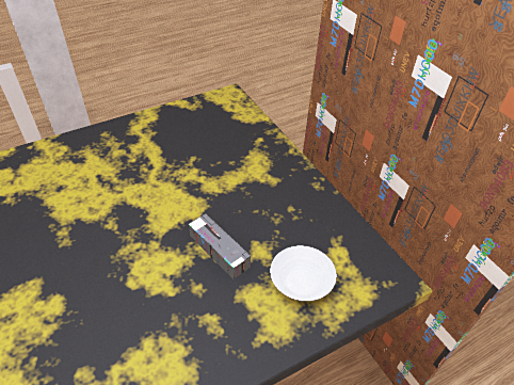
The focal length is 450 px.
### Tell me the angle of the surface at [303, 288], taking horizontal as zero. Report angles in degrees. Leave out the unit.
1

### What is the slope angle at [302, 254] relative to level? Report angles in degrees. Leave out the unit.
48

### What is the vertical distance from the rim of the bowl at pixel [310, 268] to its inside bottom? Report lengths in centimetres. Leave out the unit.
2.7

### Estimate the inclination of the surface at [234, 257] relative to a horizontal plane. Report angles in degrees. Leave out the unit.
1

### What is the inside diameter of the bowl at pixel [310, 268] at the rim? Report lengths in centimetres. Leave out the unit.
10.0

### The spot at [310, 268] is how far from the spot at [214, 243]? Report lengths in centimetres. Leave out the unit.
16.2

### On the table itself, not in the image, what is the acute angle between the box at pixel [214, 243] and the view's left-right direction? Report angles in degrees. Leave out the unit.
48

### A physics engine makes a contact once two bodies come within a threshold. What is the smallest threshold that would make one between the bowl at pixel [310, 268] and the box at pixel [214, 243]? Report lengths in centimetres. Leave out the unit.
3.6

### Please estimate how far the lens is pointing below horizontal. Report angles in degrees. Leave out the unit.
46

